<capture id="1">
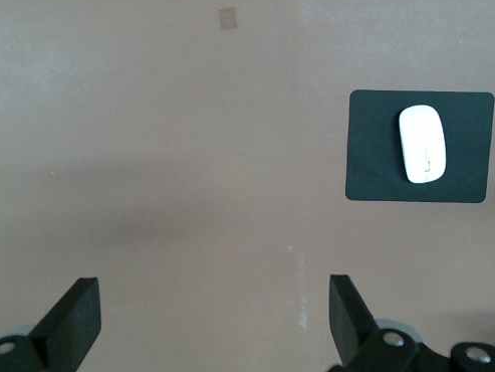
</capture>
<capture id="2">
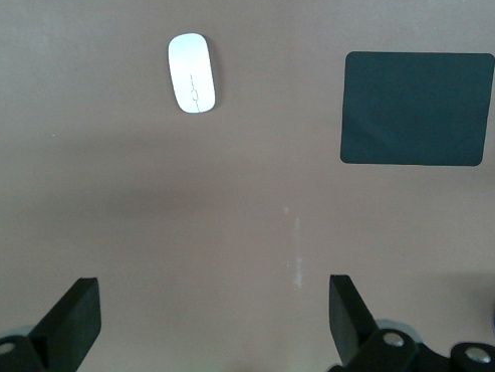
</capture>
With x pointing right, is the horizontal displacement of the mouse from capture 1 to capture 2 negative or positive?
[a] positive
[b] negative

[b]

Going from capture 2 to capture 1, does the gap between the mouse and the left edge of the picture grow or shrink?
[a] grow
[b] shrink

[a]

